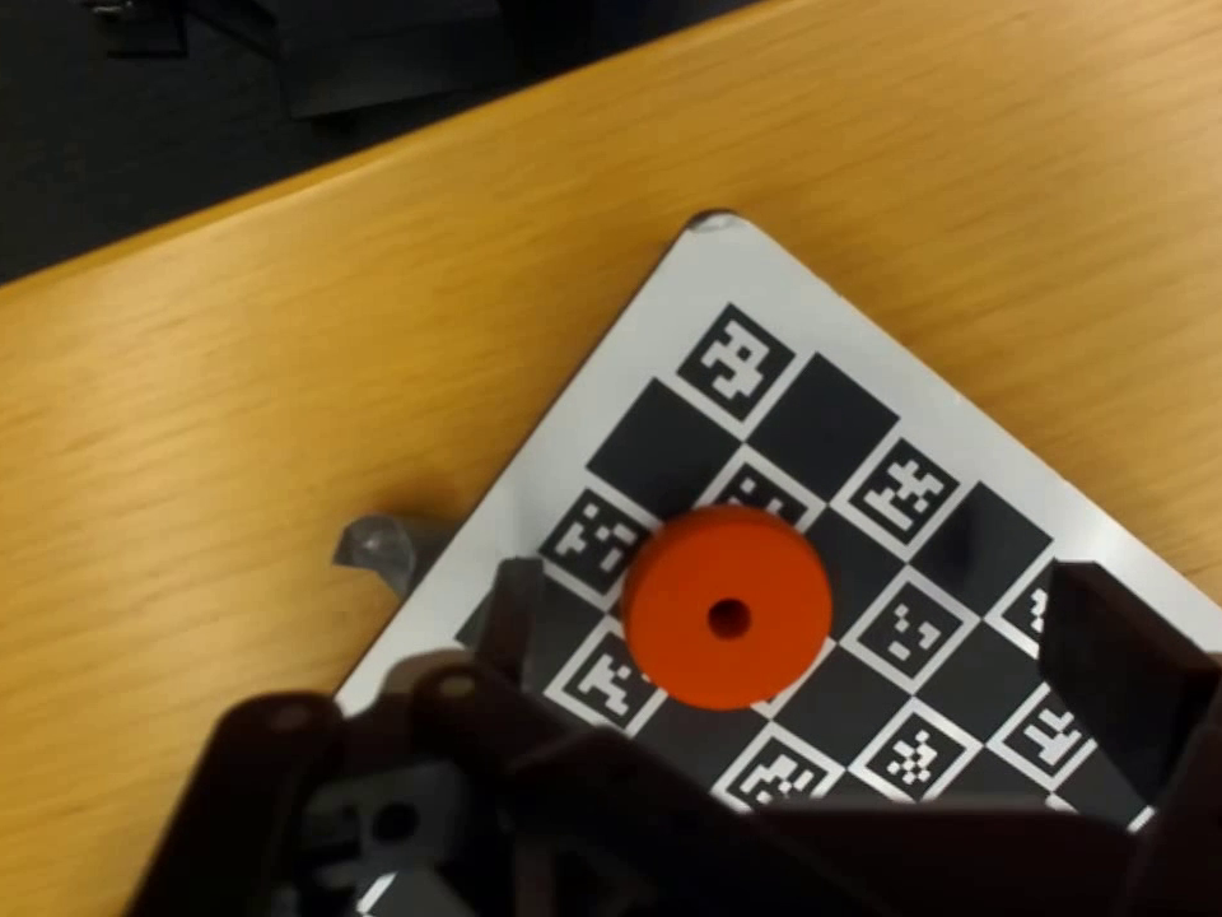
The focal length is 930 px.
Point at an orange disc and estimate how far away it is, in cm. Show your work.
Location: (727, 596)
Edge pixels: (625, 623), (829, 590)
Apparent size = √((829 − 625)² + (623 − 590)²) = 207 px
Actual size ≈ 3.6 cm
Distance from the camera = focal length × actual size / apparent size = 930 × 3.6 / 207 = 16.2 cm
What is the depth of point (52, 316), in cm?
17.2
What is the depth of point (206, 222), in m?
0.169
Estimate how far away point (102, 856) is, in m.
0.201
